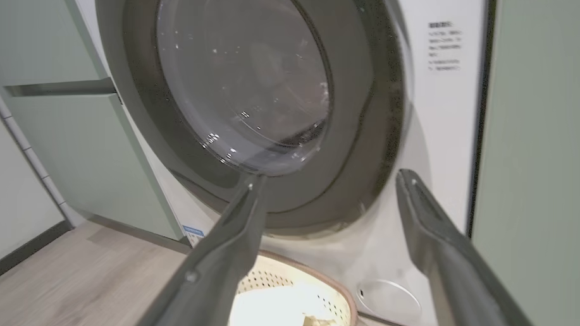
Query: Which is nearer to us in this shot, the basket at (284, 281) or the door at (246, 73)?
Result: The door
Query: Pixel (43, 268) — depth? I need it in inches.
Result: Approx. 39.8 in
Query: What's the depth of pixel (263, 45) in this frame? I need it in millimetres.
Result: Approx. 398 mm
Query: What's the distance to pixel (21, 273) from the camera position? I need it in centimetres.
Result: Approx. 101.7 cm
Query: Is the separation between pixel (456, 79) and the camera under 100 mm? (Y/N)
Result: N
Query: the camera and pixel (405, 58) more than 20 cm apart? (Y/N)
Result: Y
